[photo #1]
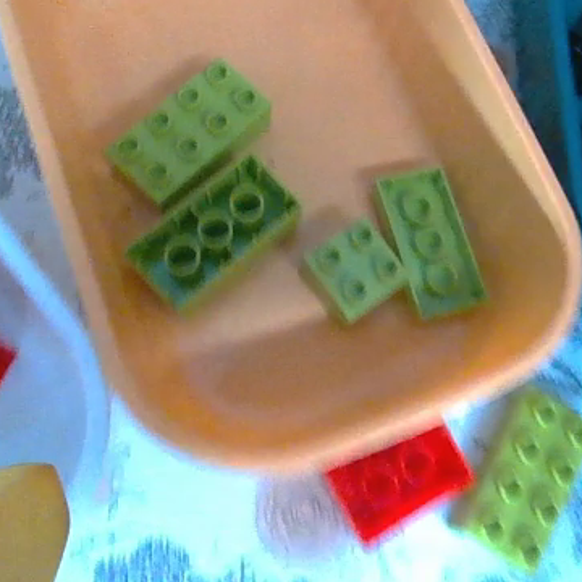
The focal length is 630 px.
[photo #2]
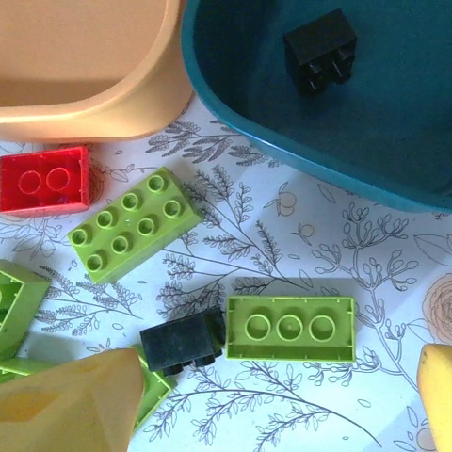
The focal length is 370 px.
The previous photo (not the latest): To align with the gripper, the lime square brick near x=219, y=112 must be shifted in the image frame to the right.
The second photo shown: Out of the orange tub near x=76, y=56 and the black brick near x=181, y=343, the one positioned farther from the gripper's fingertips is the orange tub.
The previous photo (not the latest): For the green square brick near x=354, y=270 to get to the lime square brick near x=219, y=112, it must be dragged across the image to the left.
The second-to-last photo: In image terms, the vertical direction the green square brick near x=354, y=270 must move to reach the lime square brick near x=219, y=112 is up.
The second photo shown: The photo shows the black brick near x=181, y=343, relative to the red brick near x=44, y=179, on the right.
